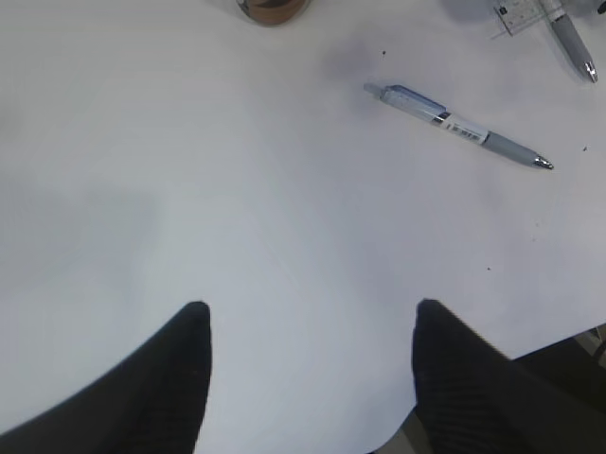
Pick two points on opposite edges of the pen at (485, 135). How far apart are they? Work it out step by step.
True size ≈ 15.0 cm
Opposite edges: (368, 83), (553, 166)
Size in the image = sqrt((553 - 368)^2 + (166 - 83)^2) = 203 px
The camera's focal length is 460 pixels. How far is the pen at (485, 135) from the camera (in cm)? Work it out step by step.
Depth = focal length * true size / size in the image = 460 * 15.0 / 203 = 34.0 cm
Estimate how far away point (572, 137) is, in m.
0.35
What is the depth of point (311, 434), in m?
0.35
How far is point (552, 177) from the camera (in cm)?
35.2
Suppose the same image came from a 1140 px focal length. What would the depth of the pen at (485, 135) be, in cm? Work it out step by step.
Depth = focal length * true size / size in the image = 1140 * 15.0 / 203 = 84.2 cm
